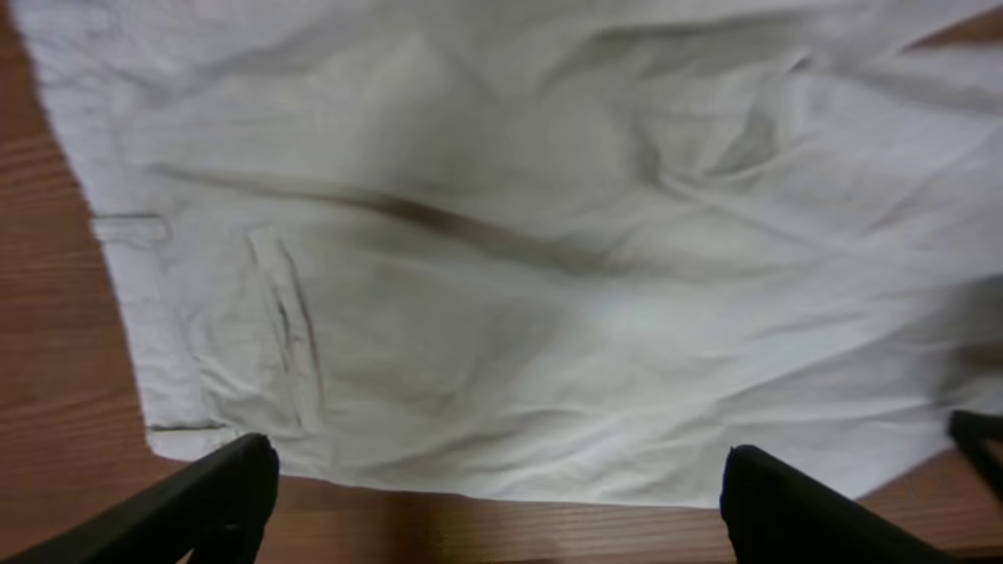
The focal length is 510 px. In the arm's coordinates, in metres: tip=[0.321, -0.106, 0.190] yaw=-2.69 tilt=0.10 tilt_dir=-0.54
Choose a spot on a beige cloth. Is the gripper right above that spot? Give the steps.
Beige cloth: pixel (517, 268)
Where the gripper would land: (521, 218)
Offset right in the image ≈ -0.001 m
Offset up in the image ≈ -0.028 m
Image right, in the arm's axes = (cos(yaw), sin(yaw)) = (cos(-2.69), sin(-2.69)) = (-0.900, -0.436)
Image up, in the arm's axes = (-sin(yaw), cos(yaw)) = (0.436, -0.900)
Move = offset right · image right + offset up · image up = -0.001 · (-0.900, -0.436) + (-0.028) · (0.436, -0.900) = (-0.011, 0.026) m
New position = tip + move = (0.321, -0.106) + (-0.011, 0.026) = (0.310, -0.080) m
Distance to move = √((-0.011)² + 0.026²) = 0.028 m
Lined up (within 0.02 m)? 0.028 ≥ 0.02, so no
